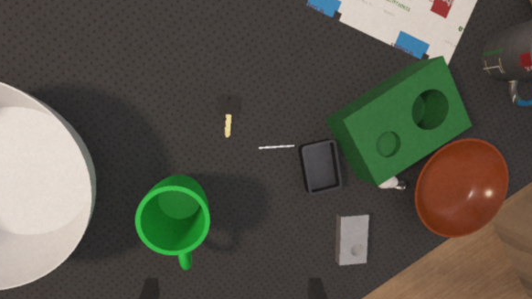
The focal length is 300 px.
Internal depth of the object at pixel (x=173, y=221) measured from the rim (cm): 8.5
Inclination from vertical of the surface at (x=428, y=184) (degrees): 90
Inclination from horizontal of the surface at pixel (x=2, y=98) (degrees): 68
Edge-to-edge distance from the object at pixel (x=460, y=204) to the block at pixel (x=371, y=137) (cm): 1.4
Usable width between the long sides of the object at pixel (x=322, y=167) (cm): 4.0
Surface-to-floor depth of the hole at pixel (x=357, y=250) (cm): 0.9
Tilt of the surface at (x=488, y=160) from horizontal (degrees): 51
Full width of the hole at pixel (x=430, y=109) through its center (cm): 4.8
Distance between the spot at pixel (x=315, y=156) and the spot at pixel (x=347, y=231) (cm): 11.6
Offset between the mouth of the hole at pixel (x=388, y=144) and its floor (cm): 0.9
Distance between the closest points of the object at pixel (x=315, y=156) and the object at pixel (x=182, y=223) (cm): 13.4
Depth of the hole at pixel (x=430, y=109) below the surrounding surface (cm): 4.1
